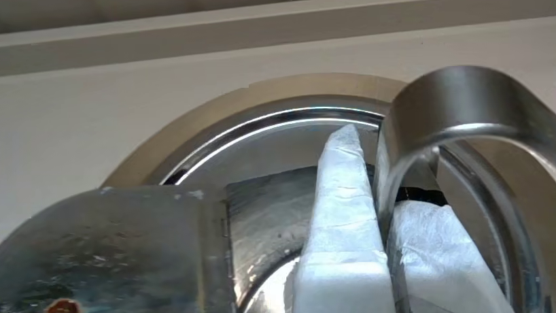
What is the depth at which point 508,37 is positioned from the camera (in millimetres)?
306

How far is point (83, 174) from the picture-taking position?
0.284 m

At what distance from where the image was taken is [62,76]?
0.337 metres

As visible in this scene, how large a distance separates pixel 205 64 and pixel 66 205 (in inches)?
5.31

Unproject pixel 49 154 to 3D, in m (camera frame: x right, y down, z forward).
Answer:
(-0.142, -0.002, 0.296)

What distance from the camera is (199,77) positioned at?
1.062 feet

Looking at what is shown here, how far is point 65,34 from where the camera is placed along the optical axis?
0.322 meters

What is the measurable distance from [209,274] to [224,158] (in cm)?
7.2

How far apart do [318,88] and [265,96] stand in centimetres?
3.5

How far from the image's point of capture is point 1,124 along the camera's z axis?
1.039 feet

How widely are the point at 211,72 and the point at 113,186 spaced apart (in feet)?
0.355

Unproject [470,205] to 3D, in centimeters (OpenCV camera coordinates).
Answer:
(11.2, 2.8, 24.1)

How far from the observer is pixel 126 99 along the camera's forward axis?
315 millimetres

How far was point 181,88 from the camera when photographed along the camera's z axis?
318 millimetres

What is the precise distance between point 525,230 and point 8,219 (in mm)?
294

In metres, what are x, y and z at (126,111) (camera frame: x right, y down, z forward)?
(-0.100, -0.030, 0.309)

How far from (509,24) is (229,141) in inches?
8.89

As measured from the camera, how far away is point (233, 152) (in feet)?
0.897
